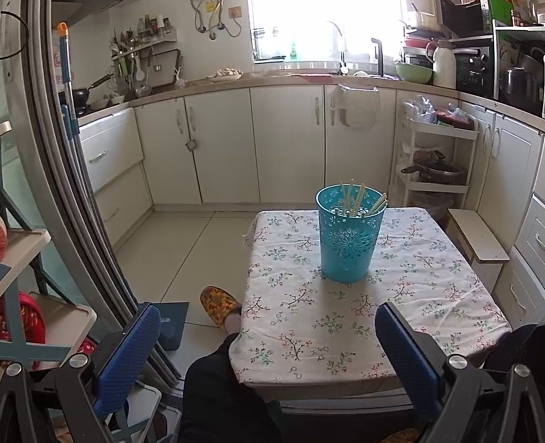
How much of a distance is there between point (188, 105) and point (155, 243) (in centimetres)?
79.0

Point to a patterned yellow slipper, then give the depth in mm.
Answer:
(220, 305), 867 mm

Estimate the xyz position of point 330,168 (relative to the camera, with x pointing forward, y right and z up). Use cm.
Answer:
(138.0, 30.7, 28.4)

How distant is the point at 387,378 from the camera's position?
1.051ft

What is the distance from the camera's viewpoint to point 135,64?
149.0 centimetres

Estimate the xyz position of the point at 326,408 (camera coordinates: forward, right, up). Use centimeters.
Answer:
(62.6, 16.2, -54.3)

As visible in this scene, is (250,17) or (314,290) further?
(250,17)

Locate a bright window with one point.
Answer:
[323,0]

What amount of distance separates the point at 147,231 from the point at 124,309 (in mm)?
1095

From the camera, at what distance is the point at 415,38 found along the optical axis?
1.089m

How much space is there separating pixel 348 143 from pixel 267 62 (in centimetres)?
86.9

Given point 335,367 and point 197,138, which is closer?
point 335,367

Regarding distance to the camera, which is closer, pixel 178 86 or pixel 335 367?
pixel 335 367

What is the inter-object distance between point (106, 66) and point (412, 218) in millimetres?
2200

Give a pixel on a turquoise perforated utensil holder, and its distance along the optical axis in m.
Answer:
[350,234], 0.431 m

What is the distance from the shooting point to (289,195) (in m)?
1.507

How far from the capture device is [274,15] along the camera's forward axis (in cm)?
143.1

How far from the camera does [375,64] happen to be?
146.2 centimetres

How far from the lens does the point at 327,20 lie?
1376 millimetres

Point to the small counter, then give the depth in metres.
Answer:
[432,294], 0.440 metres

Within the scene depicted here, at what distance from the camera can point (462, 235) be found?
2.854ft
